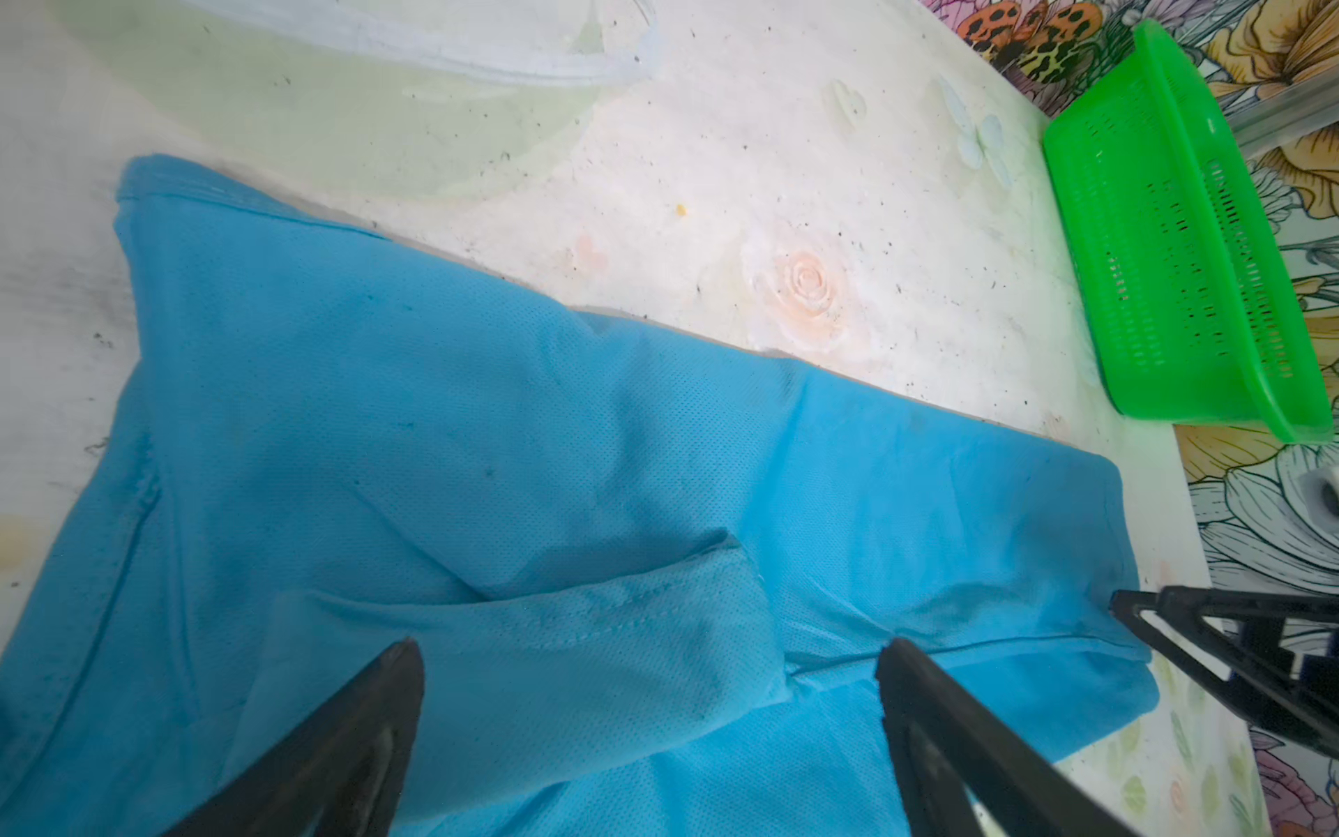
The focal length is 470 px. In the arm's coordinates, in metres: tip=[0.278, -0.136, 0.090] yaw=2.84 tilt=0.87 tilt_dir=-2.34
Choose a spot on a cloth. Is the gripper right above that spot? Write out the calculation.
Cloth: pixel (653, 524)
Spot straight below the gripper: (558, 633)
Gap right in the picture ≈ 0.039 m
Gap up in the picture ≈ 0.031 m
Picture right, in the arm's axes = (cos(yaw), sin(yaw)) = (cos(2.84), sin(2.84)) = (-0.955, 0.297)
Picture up, in the arm's axes = (-sin(yaw), cos(yaw)) = (-0.297, -0.955)
Move = gap right · picture right + gap up · picture up = 0.039 · (-0.955, 0.297) + 0.031 · (-0.297, -0.955) = (-0.046, -0.018) m
New position = tip + move = (0.278, -0.136) + (-0.046, -0.018) = (0.232, -0.154) m
Distance to move = √((-0.046)² + (-0.018)²) = 0.049 m
Lined up (within 0.02 m)? 0.049 ≥ 0.02, so no
